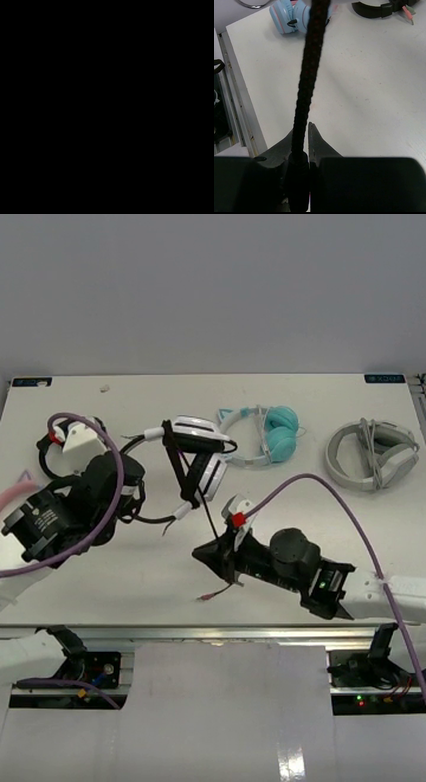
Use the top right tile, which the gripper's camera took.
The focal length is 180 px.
distance from camera to the point at (240, 24)?
53.0 cm
please estimate depth for the point at (226, 22)
55.9 cm
The point at (375, 123) closer than the point at (257, 109)? Return a boolean.
True
How far back from the lens is the point at (223, 111)?
36.3 cm
Depth of the point at (362, 64) from the viewer?
37.7 cm
In three-dimensional space, how far apart are the point at (226, 22) and the point at (240, 24)?
7.0 cm
